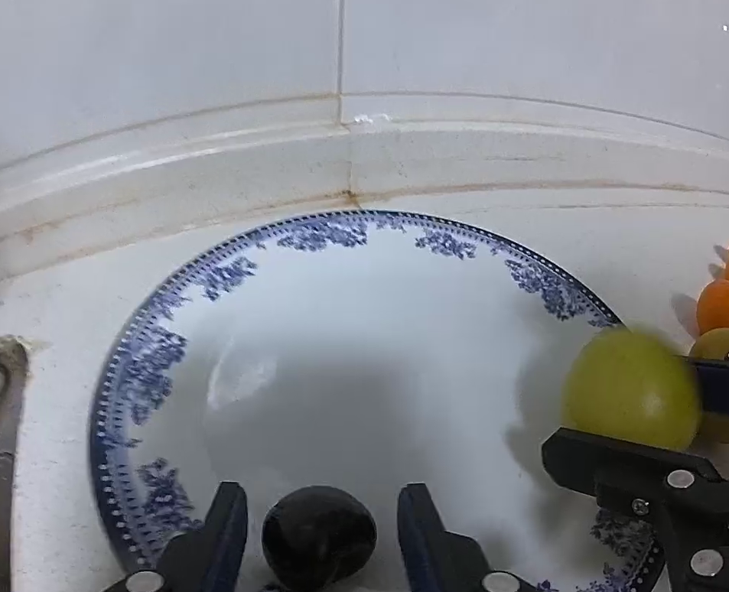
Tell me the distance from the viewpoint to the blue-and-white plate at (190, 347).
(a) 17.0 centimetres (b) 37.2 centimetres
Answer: a
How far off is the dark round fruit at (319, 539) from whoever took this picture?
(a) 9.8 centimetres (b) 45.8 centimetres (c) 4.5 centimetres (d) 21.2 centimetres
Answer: a
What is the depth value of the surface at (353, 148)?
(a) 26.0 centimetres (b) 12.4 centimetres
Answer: a
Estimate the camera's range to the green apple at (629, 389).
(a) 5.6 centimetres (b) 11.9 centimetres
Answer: b
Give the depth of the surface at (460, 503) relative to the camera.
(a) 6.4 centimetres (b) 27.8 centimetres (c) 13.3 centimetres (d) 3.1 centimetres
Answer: c
